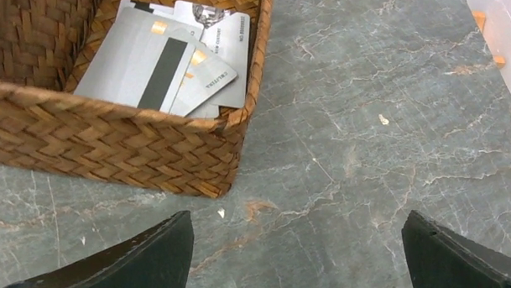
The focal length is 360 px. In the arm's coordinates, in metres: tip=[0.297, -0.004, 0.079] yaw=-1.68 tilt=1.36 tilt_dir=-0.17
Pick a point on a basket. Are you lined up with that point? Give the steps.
Basket: pixel (25, 125)
Spot straight below the gripper: (264, 257)
Gap right in the image ≈ -0.113 m
Gap up in the image ≈ 0.033 m
Image right, in the arm's axes = (cos(yaw), sin(yaw)) = (cos(-1.68), sin(-1.68)) = (-0.109, -0.994)
Image up, in the arm's axes = (-sin(yaw), cos(yaw)) = (0.994, -0.109)
Move = gap right × image right + gap up × image up = -0.113 × (-0.109, -0.994) + 0.033 × (0.994, -0.109) = (0.045, 0.109) m
Goal = tip + move = (0.297, -0.004) + (0.045, 0.109) = (0.342, 0.105) m
Distance to move = √(0.045² + 0.109²) = 0.118 m
Lined up (within 0.02 m)? 0.118 ≥ 0.02, so no
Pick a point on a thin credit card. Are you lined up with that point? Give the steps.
Thin credit card: pixel (139, 64)
Spot straight below the gripper: (264, 257)
Gap right in the image ≈ -0.089 m
Gap up in the image ≈ 0.112 m
Image right, in the arm's axes = (cos(yaw), sin(yaw)) = (cos(-1.68), sin(-1.68)) = (-0.109, -0.994)
Image up, in the arm's axes = (-sin(yaw), cos(yaw)) = (0.994, -0.109)
Move = gap right × image right + gap up × image up = -0.089 × (-0.109, -0.994) + 0.112 × (0.994, -0.109) = (0.121, 0.076) m
Goal = tip + move = (0.297, -0.004) + (0.121, 0.076) = (0.418, 0.072) m
Distance to move = √(0.121² + 0.076²) = 0.143 m
Lined up (within 0.02 m)? 0.143 ≥ 0.02, so no
